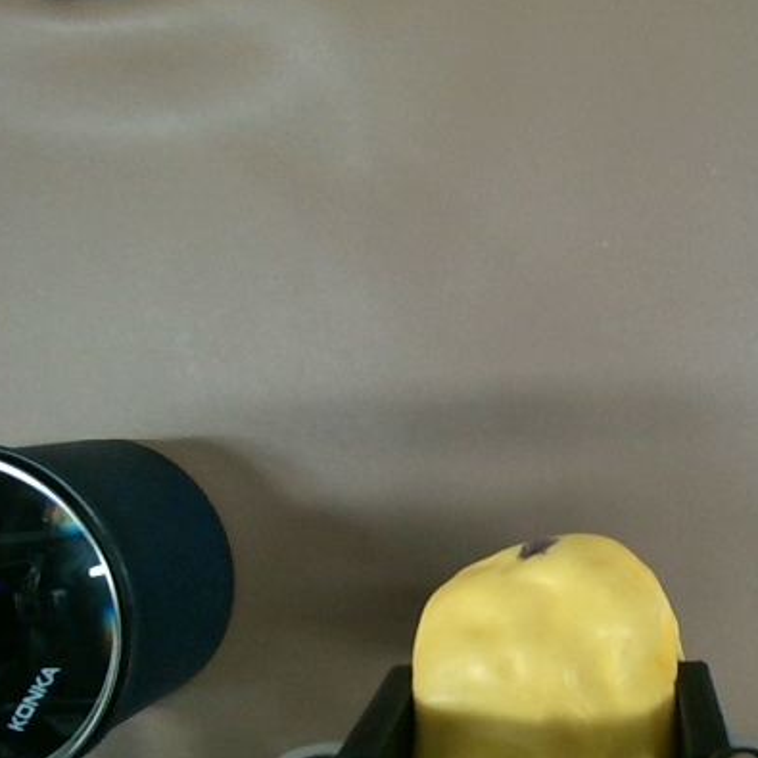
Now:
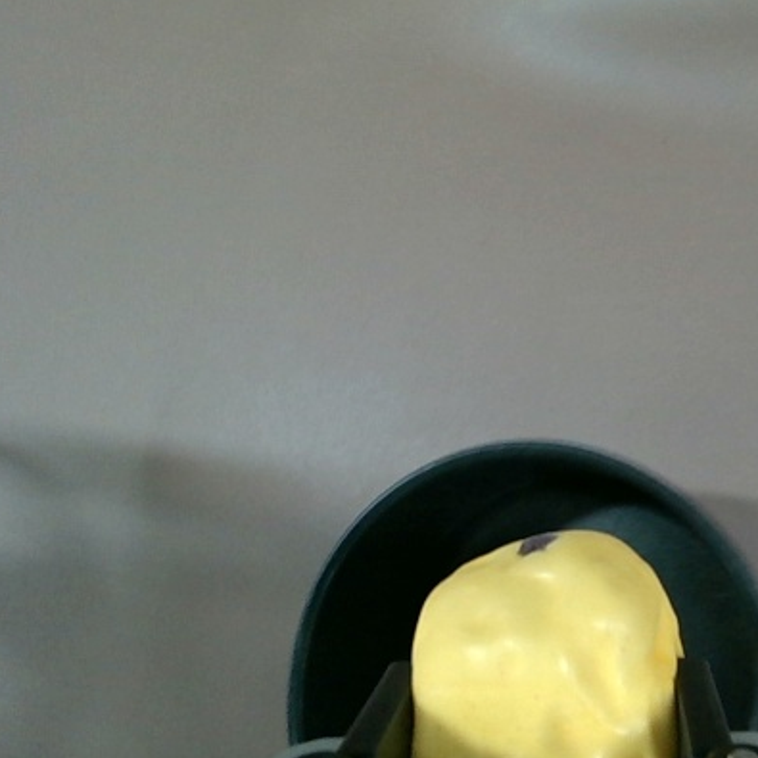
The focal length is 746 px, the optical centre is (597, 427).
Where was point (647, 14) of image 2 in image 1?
[49, 44]
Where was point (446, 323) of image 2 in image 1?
out of view
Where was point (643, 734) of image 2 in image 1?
moved
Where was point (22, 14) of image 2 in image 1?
out of view
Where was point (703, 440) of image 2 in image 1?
[157, 399]
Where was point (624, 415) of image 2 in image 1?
[103, 388]
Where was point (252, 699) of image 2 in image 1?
out of view
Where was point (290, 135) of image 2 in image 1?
out of view
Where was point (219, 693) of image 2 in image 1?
out of view
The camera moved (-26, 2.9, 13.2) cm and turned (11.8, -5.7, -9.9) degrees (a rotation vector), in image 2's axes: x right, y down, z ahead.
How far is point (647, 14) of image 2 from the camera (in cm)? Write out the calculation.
In image 1: (49, 44)
Lens distortion: small
Without the rotation = (49, 44) rotated by (-11.8, 5.7, 9.9) degrees = (245, 169)
Shift in x = 245 - 647 = -402 px
Pixels from centre = 245 - 597 = -352 px
Depth = (focal length * move right - pixels from centre * move ahead) / shift = (746 * (-26) - (-352) * 13.2) / (-402) = (-19396 - (-4646.4)) / (-402) = -14749.6 / (-402) = 36.7 cm
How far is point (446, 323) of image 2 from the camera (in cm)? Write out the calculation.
In image 1: out of view, so can't triangulate
Depth by eye ≈ 36.0 cm
